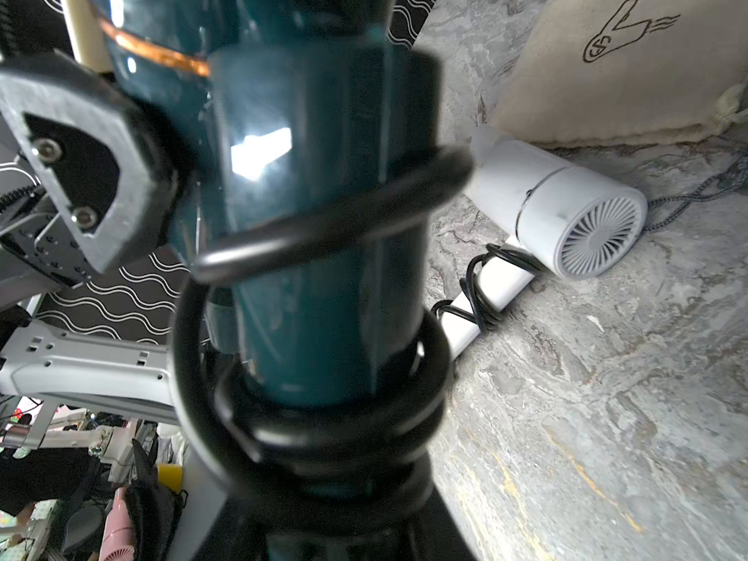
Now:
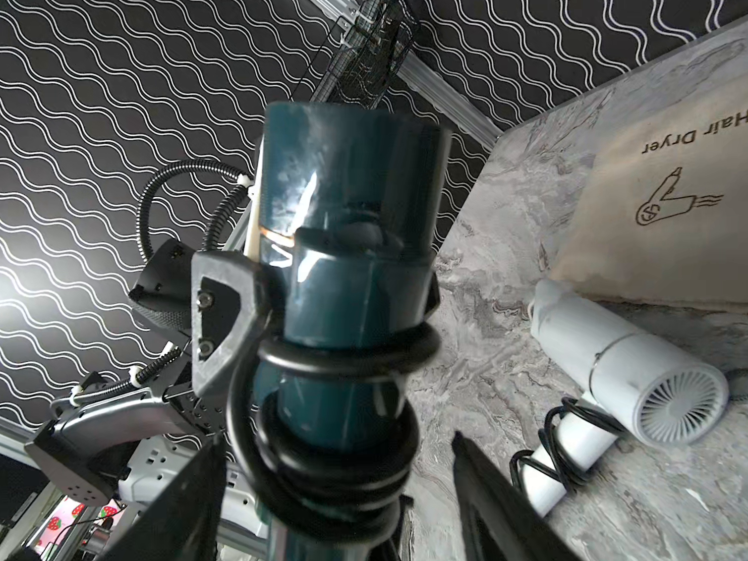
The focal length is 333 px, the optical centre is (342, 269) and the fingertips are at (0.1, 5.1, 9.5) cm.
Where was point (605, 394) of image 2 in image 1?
[531, 233]
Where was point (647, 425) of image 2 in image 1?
[566, 258]
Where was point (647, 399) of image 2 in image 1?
[572, 230]
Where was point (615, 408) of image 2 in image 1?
[538, 246]
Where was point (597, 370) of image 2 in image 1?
[525, 210]
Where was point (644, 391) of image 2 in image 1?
[571, 221]
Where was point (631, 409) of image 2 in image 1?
[555, 241]
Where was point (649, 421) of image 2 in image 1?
[569, 254]
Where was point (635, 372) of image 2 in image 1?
[565, 202]
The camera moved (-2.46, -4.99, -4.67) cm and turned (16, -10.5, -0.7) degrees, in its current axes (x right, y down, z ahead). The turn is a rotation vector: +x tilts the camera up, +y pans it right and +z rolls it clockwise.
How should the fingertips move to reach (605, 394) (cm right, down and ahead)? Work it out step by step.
Match in image 1: (531, 233)
Lens distortion: small, but non-square pixels can throw off triangulation
Depth by eye ~ 25.4 cm
Right of the camera ~ 20.2 cm
Down from the camera ~ 8.9 cm
From the fingertips = (right, down, depth) - fingertips = (20.2, 8.9, 25.4) - (0.1, 5.1, 9.5) = (20.1, 3.8, 15.9) cm
Would closing now pinch that exact spot? no
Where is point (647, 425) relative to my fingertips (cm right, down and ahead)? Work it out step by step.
Match in image 1: (566, 258)
Lens distortion: small, but non-square pixels can throw off triangulation
Depth by eye ~ 23.6 cm
Right of the camera ~ 21.7 cm
Down from the camera ~ 10.4 cm
From the fingertips = (right, down, depth) - fingertips = (21.7, 10.4, 23.6) - (0.1, 5.1, 9.5) = (21.6, 5.3, 14.1) cm
Would closing now pinch that exact spot? no
